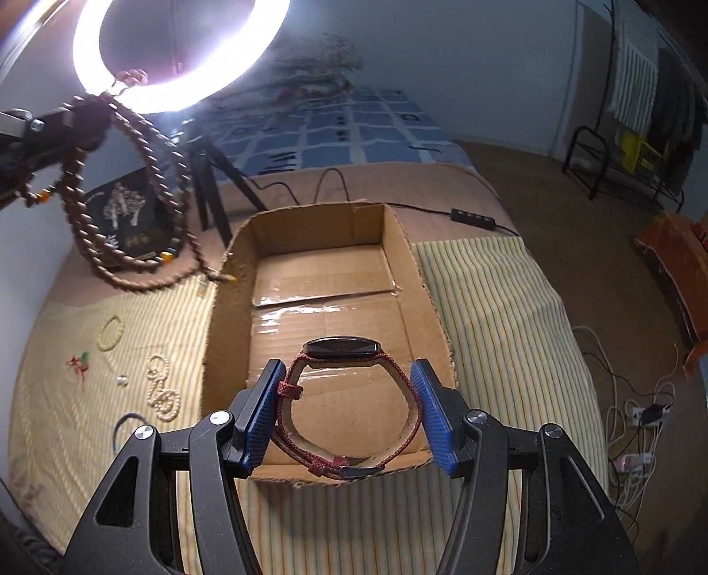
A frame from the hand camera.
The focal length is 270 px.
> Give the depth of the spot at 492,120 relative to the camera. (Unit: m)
approximately 1.254 m
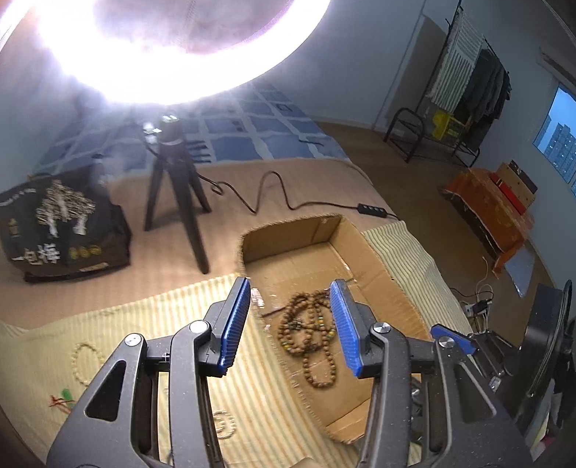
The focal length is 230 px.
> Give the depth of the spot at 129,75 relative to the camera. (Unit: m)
approximately 0.113 m
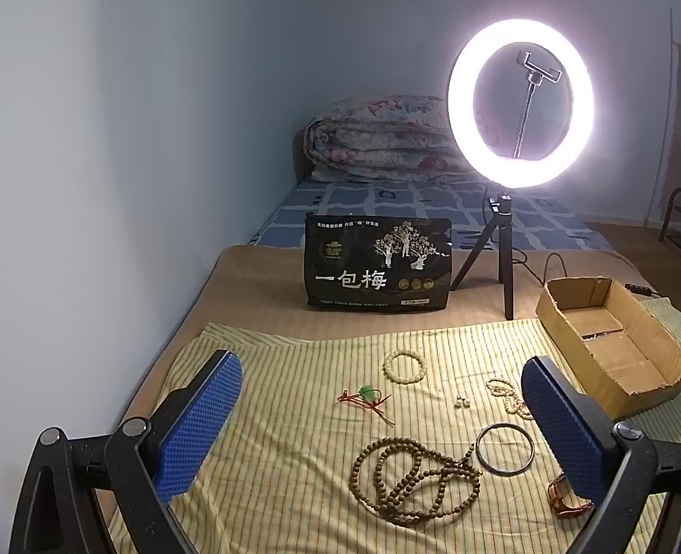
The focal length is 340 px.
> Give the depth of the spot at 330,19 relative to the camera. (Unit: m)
approximately 1.271 m
